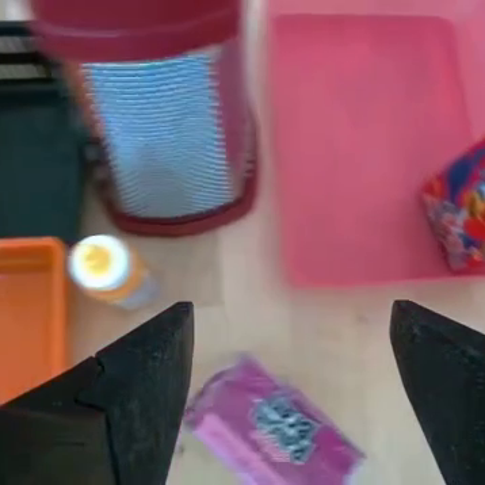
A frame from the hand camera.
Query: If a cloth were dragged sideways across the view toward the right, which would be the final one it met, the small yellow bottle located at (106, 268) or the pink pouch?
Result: the pink pouch
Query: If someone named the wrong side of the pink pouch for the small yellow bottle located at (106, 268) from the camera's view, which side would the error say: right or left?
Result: right
